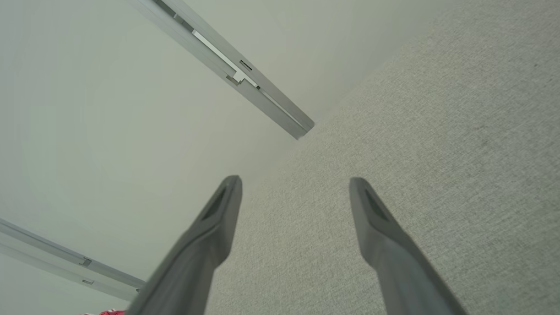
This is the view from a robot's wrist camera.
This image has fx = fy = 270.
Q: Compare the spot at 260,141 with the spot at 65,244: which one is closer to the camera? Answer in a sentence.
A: It's the spot at 260,141.
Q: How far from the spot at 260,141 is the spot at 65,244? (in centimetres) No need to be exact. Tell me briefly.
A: Approximately 88cm.
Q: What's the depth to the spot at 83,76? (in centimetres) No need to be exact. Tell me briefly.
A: Around 70cm.
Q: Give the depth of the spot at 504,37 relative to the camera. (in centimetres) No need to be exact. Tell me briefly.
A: Somewhere near 24cm.
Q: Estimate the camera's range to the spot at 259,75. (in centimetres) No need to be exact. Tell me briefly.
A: Looks like 70cm.
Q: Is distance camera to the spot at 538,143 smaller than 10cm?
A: no
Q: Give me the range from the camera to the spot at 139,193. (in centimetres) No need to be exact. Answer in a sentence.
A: I'd say 90cm.
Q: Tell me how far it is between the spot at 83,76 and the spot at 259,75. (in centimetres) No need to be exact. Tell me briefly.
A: Around 45cm, point to point.
